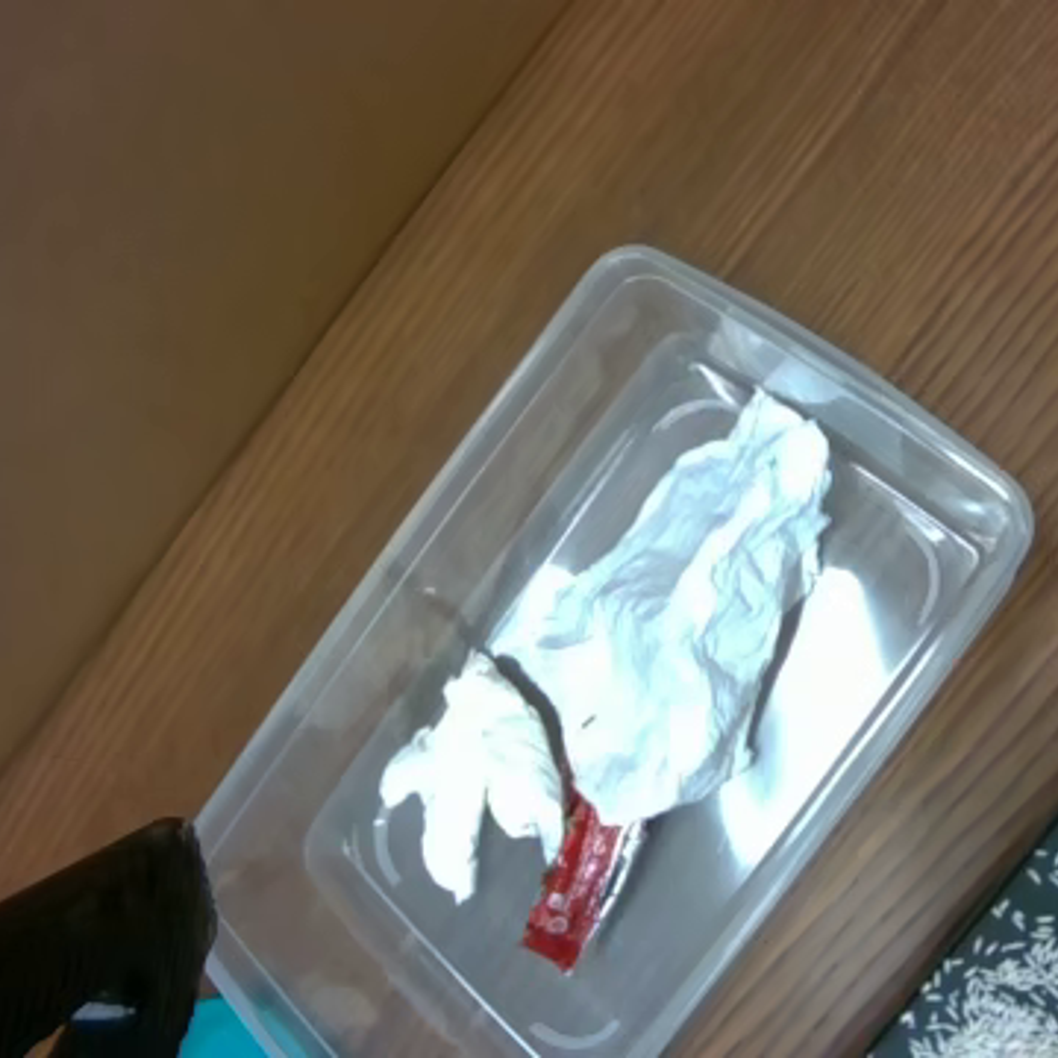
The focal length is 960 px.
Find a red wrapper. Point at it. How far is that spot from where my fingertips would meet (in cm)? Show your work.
Where the fingertips would meet: at (659, 875), depth ≈ 9.5 cm
Red wrapper: at (583, 883), depth ≈ 38.7 cm
Ahead = object depth − fingertip depth = 38.7 − 9.5 = 29.2 cm
Right of the fingertips ≈ -3.2 cm
Down from the fingertips ≈ 11.1 cm
Total distance = √(ahead² + right² + down²) = √(29.2² + (-3.2)² + 11.1²) = 31.4 cm
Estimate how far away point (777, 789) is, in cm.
40.5
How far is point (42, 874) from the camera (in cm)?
51.7
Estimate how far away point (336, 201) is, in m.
0.477
